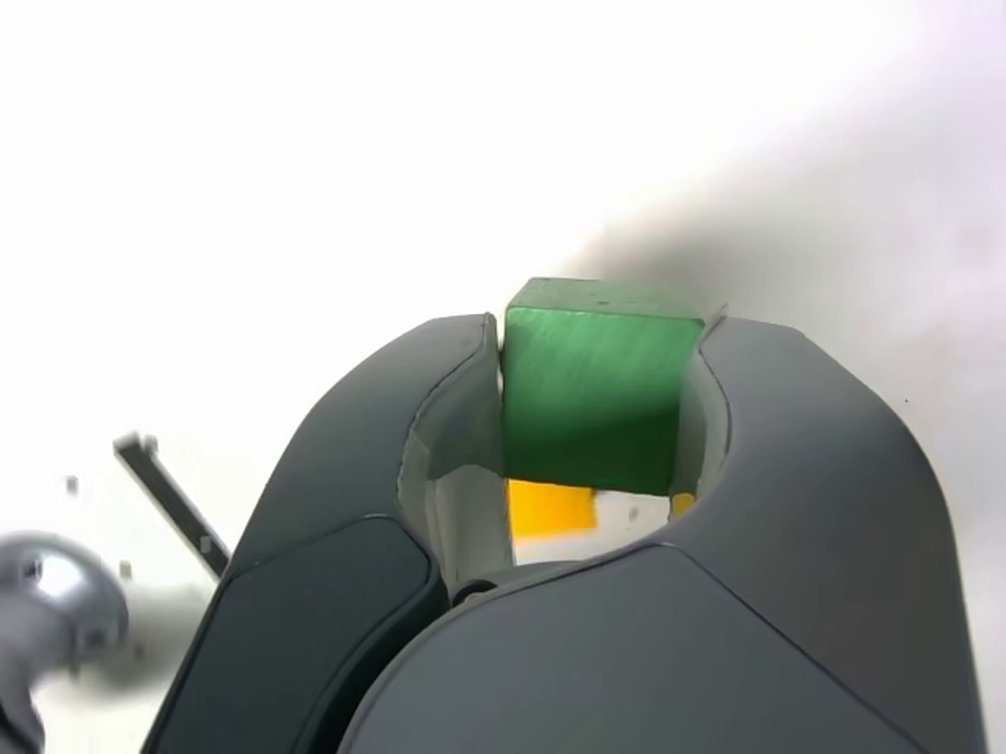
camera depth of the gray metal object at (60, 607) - 39 cm
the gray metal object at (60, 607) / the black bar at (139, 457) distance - 12 cm
